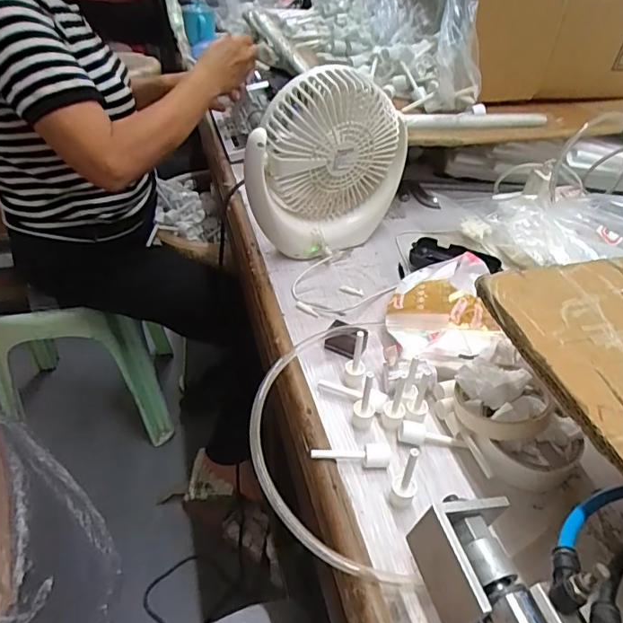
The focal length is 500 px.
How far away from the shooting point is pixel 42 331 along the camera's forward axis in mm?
972

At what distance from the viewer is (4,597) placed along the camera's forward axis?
0.597 m

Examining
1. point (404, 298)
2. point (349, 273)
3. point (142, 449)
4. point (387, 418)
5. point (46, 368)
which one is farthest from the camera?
point (46, 368)

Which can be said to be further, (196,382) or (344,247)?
(196,382)

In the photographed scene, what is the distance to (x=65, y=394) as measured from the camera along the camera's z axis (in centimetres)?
139.8

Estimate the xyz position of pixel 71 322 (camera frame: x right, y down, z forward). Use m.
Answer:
(-0.449, 0.020, 0.982)

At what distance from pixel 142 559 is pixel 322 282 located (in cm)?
80.2

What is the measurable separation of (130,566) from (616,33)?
1.326 metres

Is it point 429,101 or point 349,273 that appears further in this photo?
point 429,101

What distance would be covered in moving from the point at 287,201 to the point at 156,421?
2.713 feet

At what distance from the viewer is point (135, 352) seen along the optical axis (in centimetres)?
106.7

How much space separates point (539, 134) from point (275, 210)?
1.431ft

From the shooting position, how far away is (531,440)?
43.9 centimetres

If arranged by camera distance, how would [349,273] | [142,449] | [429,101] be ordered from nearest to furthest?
1. [349,273]
2. [429,101]
3. [142,449]

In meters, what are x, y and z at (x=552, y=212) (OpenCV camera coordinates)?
(0.303, -0.125, 0.610)

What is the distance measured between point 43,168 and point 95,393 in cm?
77.8

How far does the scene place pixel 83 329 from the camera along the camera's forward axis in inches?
38.93

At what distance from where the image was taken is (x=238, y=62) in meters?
0.762

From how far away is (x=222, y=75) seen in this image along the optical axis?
783 millimetres

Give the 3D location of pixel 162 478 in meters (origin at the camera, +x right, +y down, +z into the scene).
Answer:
(-0.340, 0.384, 1.193)

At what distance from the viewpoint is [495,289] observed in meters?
0.376

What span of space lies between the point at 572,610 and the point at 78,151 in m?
0.695

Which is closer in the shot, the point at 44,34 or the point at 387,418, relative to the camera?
the point at 387,418
